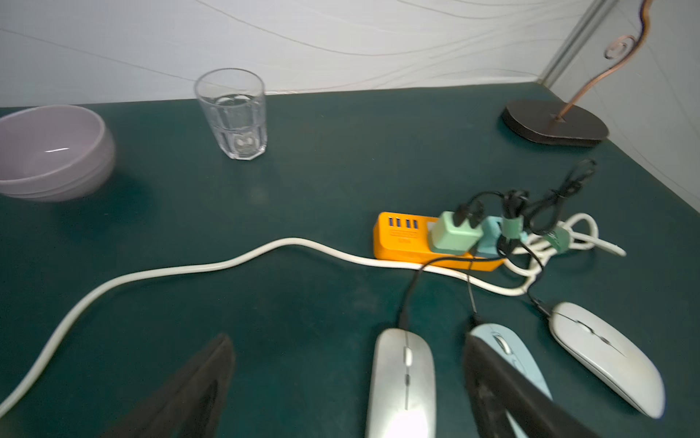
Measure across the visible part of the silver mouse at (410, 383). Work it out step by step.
Physical size ≈ 6.0 cm
Endpoints: (370, 383), (435, 383)
Size in pixels = 435 − 370 = 65 px
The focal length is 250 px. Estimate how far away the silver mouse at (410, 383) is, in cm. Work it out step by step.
Distance from the camera = focal length × physical size ÷ size in pixels = 250 × 6.0 ÷ 65 = 23.1 cm
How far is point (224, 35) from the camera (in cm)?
35.0
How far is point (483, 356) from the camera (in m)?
0.08
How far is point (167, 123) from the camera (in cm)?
37.8
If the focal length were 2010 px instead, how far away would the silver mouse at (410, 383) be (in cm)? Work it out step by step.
Distance from the camera = focal length × physical size ÷ size in pixels = 2010 × 6.0 ÷ 65 = 185.5 cm
